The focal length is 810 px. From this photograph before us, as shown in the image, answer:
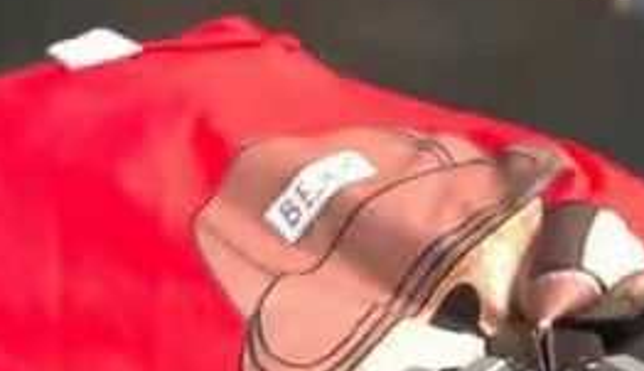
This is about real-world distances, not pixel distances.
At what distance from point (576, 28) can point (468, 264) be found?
24.9 cm

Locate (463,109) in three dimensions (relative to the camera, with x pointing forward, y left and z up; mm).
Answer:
(403, -71, 38)

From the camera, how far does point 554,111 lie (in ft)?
1.223

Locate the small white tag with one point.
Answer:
(94, 52)

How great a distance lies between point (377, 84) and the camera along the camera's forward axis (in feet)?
1.494

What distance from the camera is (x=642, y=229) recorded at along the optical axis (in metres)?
0.246

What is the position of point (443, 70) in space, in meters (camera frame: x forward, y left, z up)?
(0.453, -0.069, 0.065)

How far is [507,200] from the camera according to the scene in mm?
251

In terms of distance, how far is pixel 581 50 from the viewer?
425 mm

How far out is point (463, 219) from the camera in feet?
0.795

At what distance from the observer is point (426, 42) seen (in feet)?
1.617

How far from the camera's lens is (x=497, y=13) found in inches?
20.00
